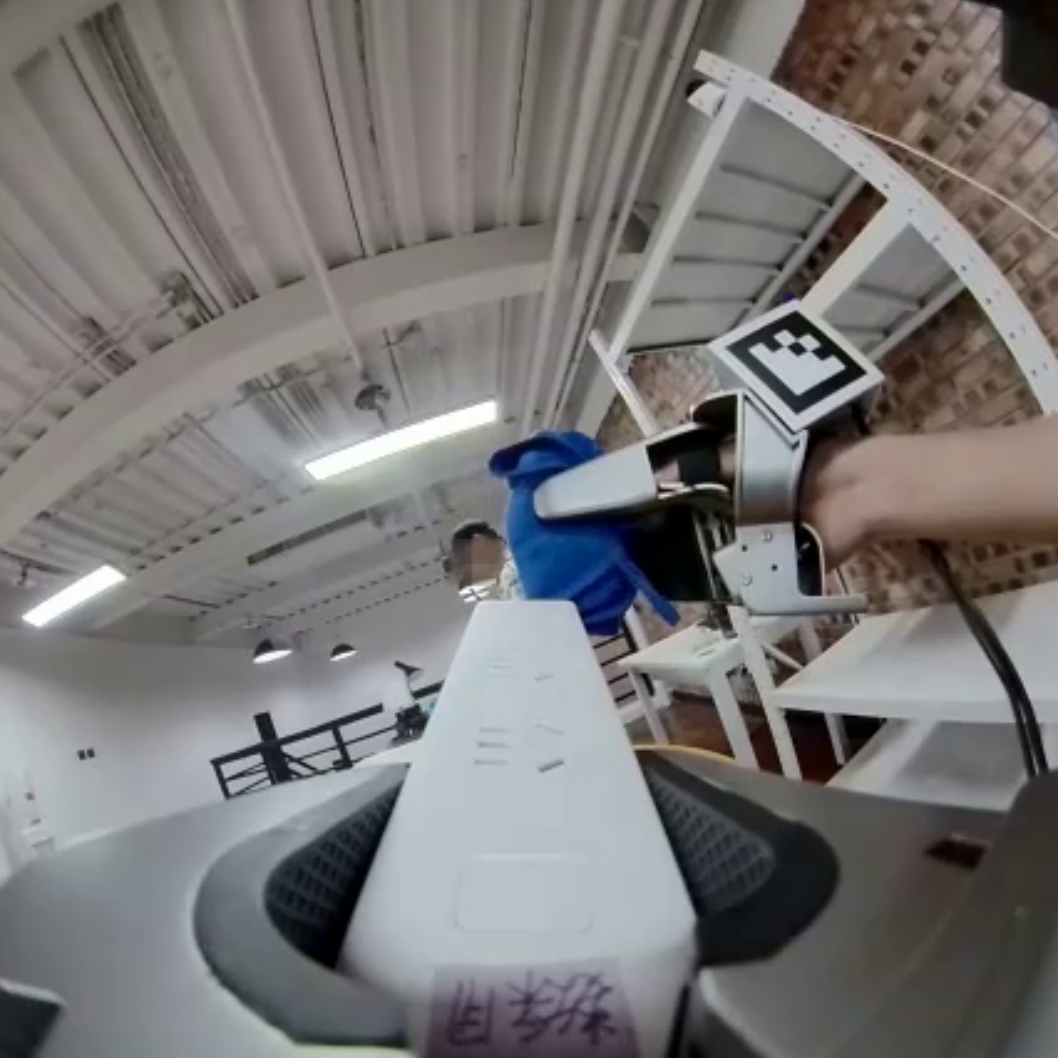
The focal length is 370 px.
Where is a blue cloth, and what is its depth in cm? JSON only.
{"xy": [579, 565], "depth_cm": 19.9}
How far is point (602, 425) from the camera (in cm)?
287.3
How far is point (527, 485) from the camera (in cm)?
22.0
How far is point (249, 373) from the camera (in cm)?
140.4
